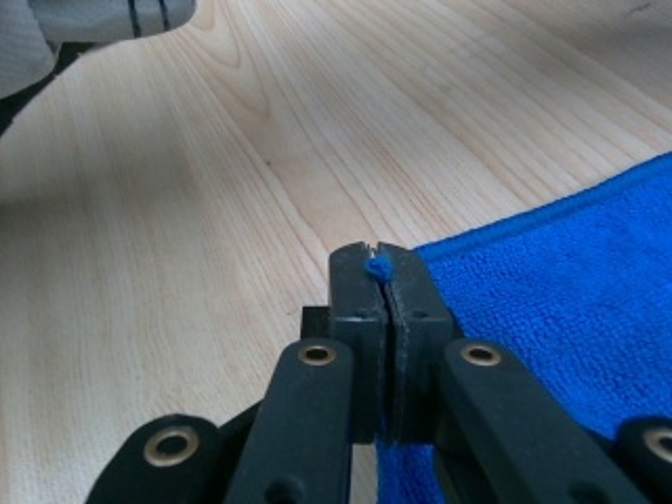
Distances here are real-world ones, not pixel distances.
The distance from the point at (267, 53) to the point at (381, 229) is 5 inches.
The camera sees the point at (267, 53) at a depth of 9 inches.
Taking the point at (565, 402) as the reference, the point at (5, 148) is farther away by 3 inches.
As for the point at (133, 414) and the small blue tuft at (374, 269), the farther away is the point at (133, 414).
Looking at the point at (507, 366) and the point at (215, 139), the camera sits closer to the point at (507, 366).
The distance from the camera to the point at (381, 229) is 6 inches.
